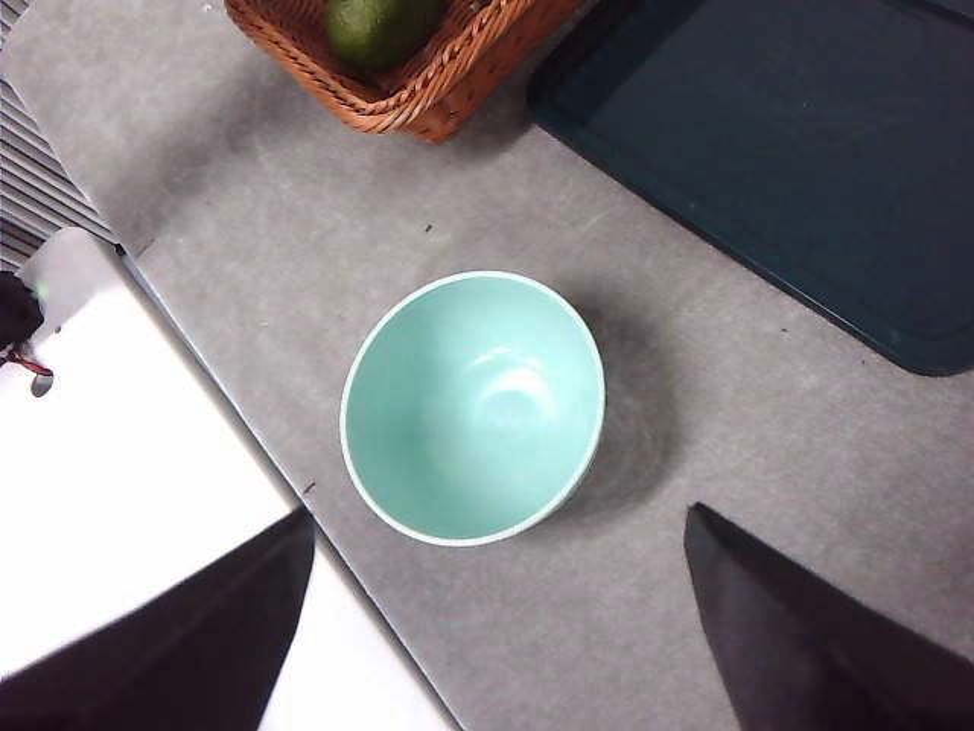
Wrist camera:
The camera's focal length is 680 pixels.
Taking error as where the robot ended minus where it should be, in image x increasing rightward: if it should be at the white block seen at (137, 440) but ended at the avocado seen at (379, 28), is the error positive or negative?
positive
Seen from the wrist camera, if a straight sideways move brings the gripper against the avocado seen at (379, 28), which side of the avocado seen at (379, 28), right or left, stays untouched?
left
